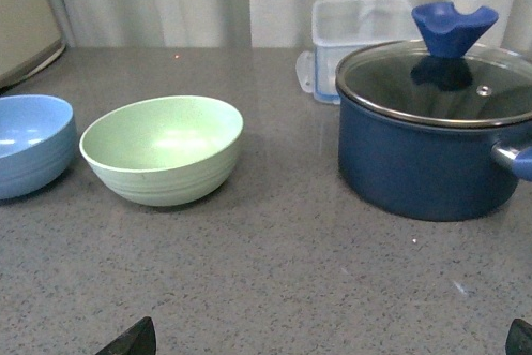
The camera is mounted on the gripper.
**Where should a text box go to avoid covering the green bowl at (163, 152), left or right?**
right

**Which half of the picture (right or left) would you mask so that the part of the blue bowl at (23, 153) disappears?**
left

